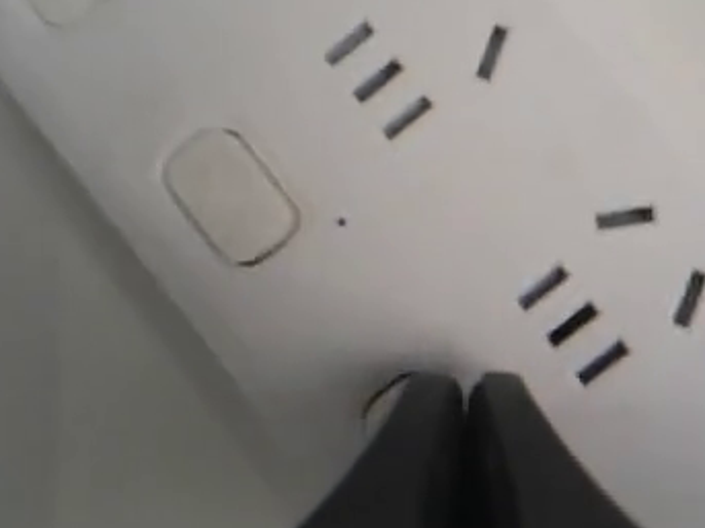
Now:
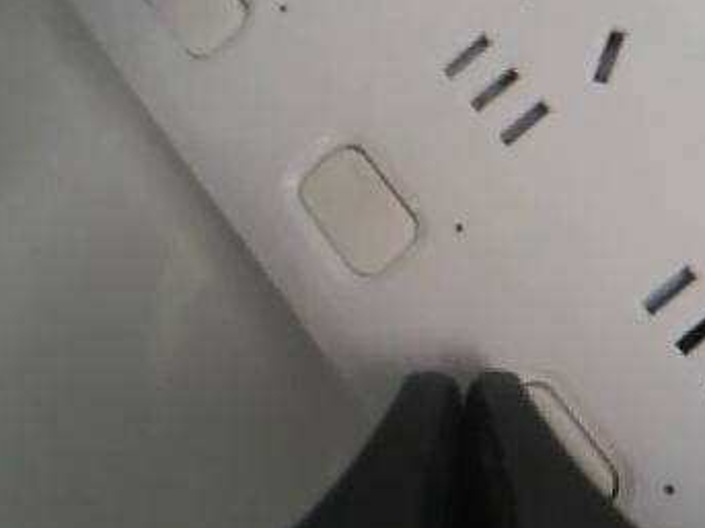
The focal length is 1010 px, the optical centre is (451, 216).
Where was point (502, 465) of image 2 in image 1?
on the gripper
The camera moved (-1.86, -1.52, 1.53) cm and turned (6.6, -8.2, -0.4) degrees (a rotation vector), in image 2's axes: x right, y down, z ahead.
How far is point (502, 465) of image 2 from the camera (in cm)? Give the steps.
Match in image 1: it moves with the camera, so can't triangulate
Depth by eye ≈ 9.3 cm
